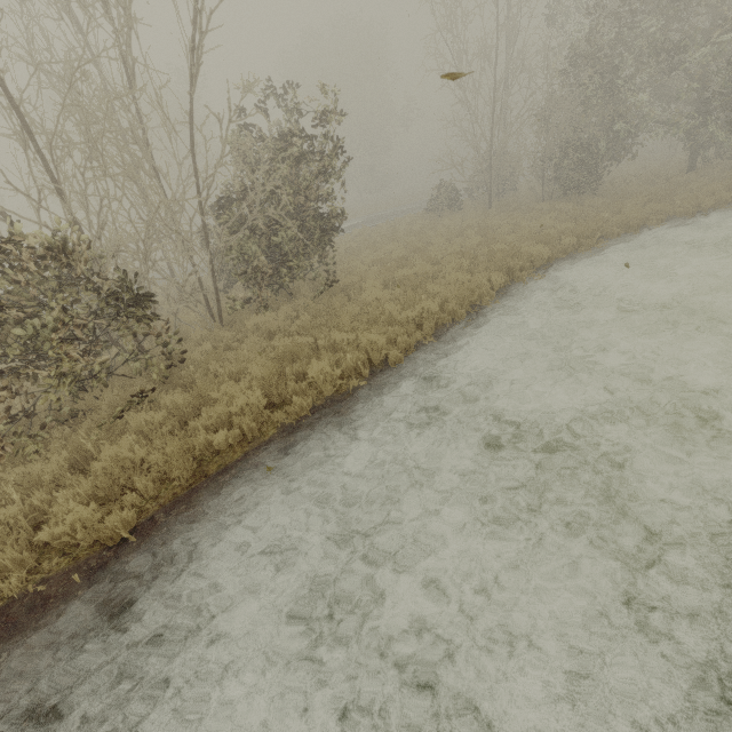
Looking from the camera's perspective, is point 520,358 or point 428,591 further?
point 520,358

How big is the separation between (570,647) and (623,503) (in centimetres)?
178

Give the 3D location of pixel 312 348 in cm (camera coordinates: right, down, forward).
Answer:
(-121, -40, 832)

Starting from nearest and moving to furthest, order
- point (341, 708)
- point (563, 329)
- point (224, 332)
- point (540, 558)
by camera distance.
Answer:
point (341, 708) → point (540, 558) → point (563, 329) → point (224, 332)

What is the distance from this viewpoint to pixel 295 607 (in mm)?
3543

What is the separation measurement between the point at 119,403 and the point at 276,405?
298 centimetres

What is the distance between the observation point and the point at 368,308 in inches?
358

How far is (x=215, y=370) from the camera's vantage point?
7.64m

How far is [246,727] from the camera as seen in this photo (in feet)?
9.29

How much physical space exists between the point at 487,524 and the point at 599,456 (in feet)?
6.02

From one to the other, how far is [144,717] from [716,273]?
42.5ft

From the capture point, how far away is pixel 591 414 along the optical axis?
535cm

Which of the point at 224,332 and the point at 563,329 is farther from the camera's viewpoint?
the point at 224,332

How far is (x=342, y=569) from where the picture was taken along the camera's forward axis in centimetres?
381

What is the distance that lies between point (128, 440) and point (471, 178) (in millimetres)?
26226

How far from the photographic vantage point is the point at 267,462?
208 inches

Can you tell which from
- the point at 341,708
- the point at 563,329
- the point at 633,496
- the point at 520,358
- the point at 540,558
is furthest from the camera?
the point at 563,329

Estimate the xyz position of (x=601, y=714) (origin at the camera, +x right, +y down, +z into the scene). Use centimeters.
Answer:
(172, 255, 268)

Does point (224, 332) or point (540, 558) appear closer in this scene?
point (540, 558)

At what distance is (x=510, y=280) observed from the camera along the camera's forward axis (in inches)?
407

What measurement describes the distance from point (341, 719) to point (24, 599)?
367cm

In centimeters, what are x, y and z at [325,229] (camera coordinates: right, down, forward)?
(-123, -414, 1108)

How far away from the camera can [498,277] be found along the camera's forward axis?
10.0 meters
